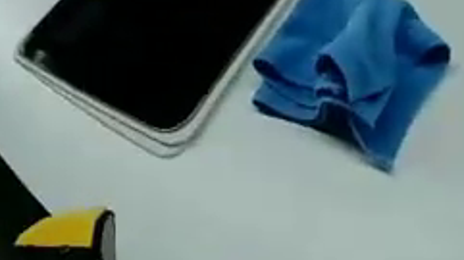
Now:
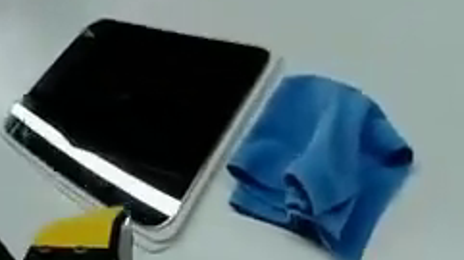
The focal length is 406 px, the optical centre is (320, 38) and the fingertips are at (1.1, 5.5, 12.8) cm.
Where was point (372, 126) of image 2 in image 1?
[406, 25]
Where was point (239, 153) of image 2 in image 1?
[266, 49]
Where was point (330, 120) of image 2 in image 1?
[364, 14]
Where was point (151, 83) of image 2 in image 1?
out of view
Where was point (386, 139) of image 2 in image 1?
[421, 38]
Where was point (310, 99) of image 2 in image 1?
out of view
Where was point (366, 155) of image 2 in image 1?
[401, 53]
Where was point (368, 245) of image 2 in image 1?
[403, 144]
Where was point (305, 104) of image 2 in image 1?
[336, 4]
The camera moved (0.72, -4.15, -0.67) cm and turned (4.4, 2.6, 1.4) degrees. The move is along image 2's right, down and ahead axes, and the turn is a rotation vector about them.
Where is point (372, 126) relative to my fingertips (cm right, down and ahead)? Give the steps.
Match in image 1: (406, 25)
Lens distortion: small
With the camera's turn undone = (406, 25) rotated by (-4.4, -2.6, -1.4) degrees = (387, 54)
Disparity in y = 54 - 126 = -72 px
Pixels from centre = 54 - 38 = 16 px
Depth = (focal length * move down - pixels from centre * move ahead) / disparity = (406 * (-4.15) - 16 * (-0.67)) / (-72) = (-1684.9 - (-10.72)) / (-72) = -1674.18 / (-72) = 23.3 cm
Right of the camera = (x - centre x) * depth / focal length = (372 - 320) * 23.3 / 406 = 3.0 cm
Down from the camera = (y - centre y) * depth / focal length = (126 - 38) * 23.3 / 406 = 5.1 cm
From the fingertips = (right, down, depth) - fingertips = (3.0, 5.1, 23.3) - (1.1, 5.5, 12.8) = (1.9, -0.4, 10.5) cm
Between the fingers? no
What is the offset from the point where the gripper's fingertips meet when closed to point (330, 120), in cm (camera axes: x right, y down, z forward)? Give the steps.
Match in image 1: (364, 14)
Lens distortion: small
With the camera's turn undone = (364, 14) rotated by (-4.4, -2.6, -1.4) degrees = (345, 44)
Disparity in y = 44 - 120 = -76 px
Pixels from centre = 44 - 38 = 6 px
Depth = (focal length * move down - pixels from centre * move ahead) / disparity = (406 * (-4.15) - 6 * (-0.67)) / (-76) = (-1684.9 - (-4.02)) / (-76) = -1680.88 / (-76) = 22.1 cm
Right of the camera = (x - centre x) * depth / focal length = (330 - 320) * 22.1 / 406 = 0.5 cm
Down from the camera = (y - centre y) * depth / focal length = (120 - 38) * 22.1 / 406 = 4.5 cm
From the fingertips = (right, down, depth) - fingertips = (0.5, 4.5, 22.1) - (1.1, 5.5, 12.8) = (-0.6, -1.0, 9.3) cm
Between the fingers? no
